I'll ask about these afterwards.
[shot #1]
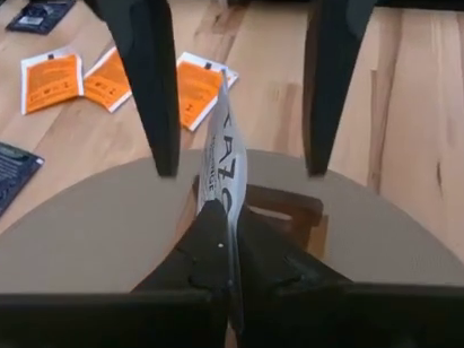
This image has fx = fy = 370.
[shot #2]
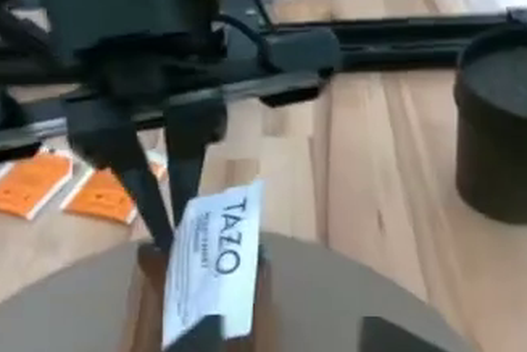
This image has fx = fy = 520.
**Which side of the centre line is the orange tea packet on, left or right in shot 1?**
Left.

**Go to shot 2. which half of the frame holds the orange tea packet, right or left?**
Left.

